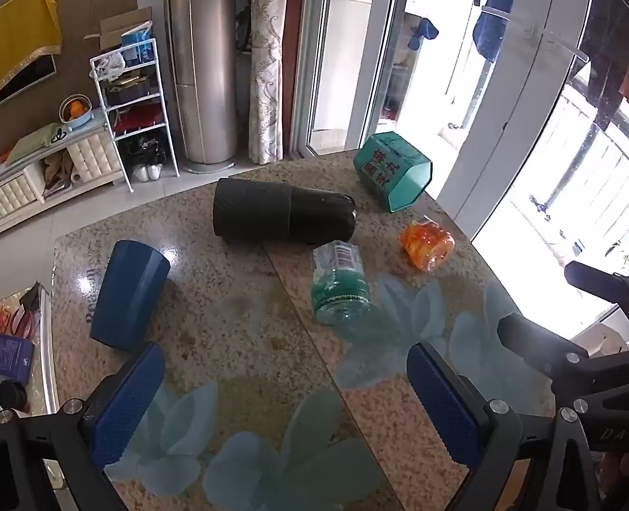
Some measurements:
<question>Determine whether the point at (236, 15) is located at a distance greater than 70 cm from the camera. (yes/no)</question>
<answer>yes</answer>
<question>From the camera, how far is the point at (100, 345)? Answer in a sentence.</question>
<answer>That's 27.1 cm.</answer>
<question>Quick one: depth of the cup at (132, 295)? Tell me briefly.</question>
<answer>About 26.4 cm from the camera.</answer>
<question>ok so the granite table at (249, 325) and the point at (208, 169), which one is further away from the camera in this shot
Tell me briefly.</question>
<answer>The point at (208, 169), by depth.</answer>
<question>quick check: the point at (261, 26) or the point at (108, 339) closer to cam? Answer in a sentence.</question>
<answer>The point at (108, 339) is nearer.</answer>
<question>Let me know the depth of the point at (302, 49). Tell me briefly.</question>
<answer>Roughly 124.8 cm.</answer>
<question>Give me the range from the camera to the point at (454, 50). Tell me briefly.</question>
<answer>Looks like 144.4 cm.</answer>
